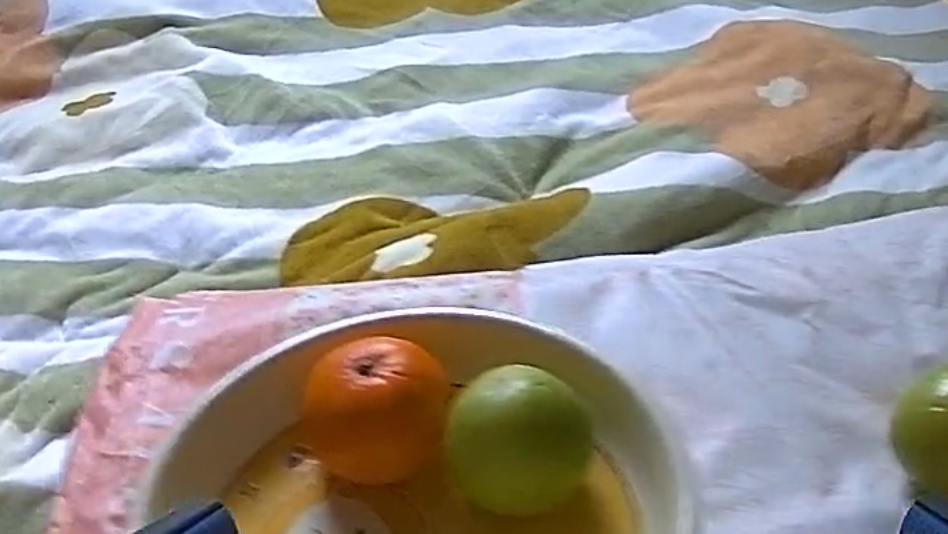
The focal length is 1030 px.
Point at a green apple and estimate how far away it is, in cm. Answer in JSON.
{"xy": [522, 434], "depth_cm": 34.7}
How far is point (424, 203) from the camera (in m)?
0.861
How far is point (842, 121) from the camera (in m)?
0.917
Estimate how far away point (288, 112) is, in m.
0.977
